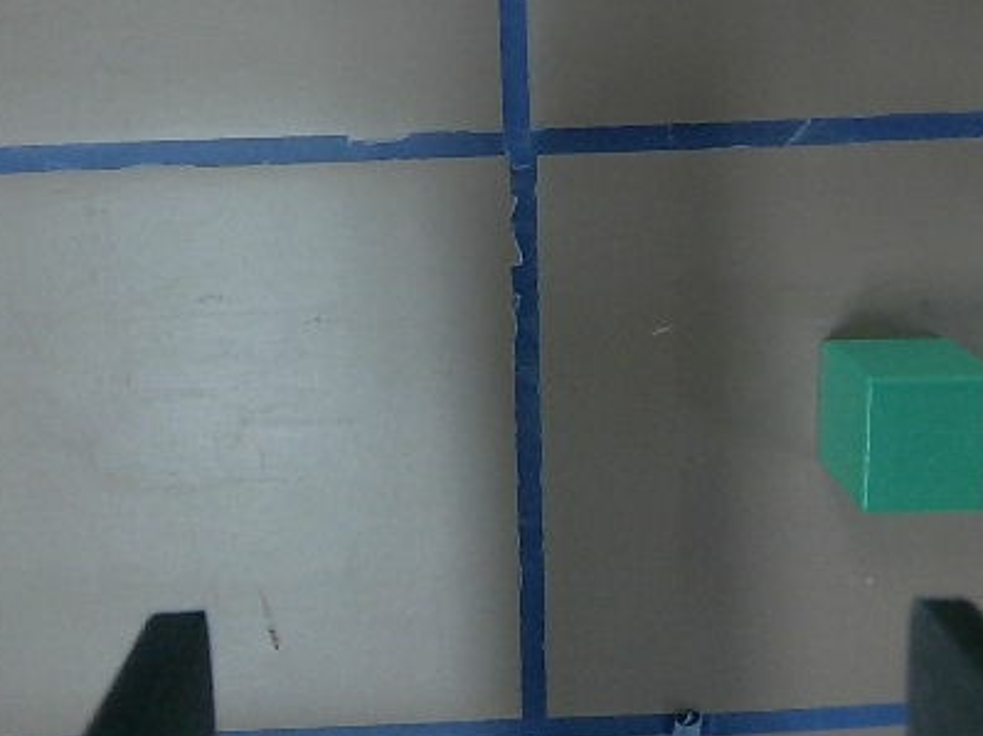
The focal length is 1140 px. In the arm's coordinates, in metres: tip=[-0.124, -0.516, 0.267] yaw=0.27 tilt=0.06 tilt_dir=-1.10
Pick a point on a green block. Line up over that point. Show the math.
Green block: at (912, 412)
Going straight down, the gripper lands at: (486, 251)
Offset right in the image ~ 0.145 m
Offset up in the image ~ -0.049 m
Image right, in the arm's axes = (cos(yaw), sin(yaw)) = (cos(0.27), sin(0.27)) = (0.964, 0.267)
Image up, in the arm's axes = (-sin(yaw), cos(yaw)) = (-0.267, 0.964)
Move = offset right * image right + offset up * image up = 0.145 * (0.964, 0.267) + (-0.049) * (-0.267, 0.964) = (0.153, -0.009) m
Goal = tip + move = (-0.124, -0.516) + (0.153, -0.009) = (0.029, -0.525) m
Distance to move = sqrt(0.153**2 + (-0.009)**2) = 0.153 m
Lined up already (within 0.02 m)? 0.153 >= 0.02, so no
